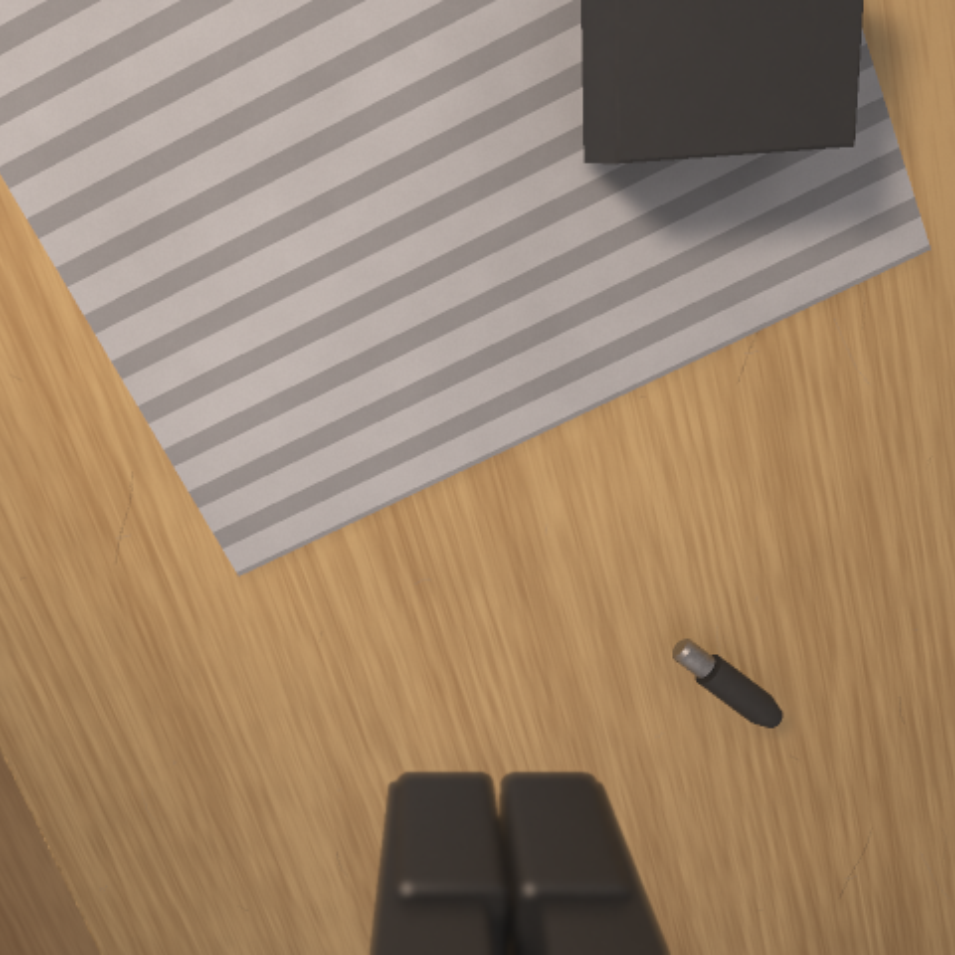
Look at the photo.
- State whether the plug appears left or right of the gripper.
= right
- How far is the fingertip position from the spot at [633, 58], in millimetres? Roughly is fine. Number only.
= 213
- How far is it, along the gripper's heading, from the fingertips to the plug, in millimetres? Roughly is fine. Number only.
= 219
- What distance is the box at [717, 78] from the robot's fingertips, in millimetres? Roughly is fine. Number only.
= 218
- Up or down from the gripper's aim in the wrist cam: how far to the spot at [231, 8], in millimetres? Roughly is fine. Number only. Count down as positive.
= -116
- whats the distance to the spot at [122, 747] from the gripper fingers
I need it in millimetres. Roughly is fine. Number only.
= 283
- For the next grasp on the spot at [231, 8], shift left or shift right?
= left
